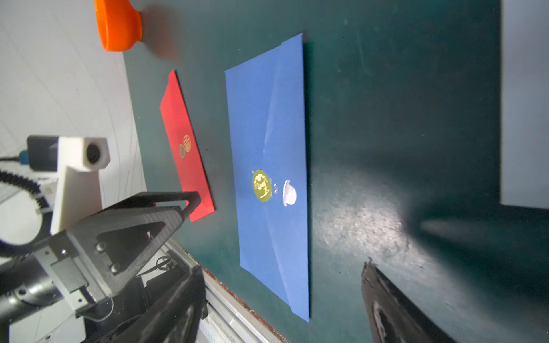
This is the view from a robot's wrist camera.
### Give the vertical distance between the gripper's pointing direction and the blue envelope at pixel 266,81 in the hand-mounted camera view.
76 mm up

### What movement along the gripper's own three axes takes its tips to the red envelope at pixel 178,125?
174 mm left / 3 mm up / 259 mm forward

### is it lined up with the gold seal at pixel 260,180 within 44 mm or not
yes

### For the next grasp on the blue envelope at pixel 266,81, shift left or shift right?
left

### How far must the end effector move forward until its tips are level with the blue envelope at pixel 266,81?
approx. 121 mm

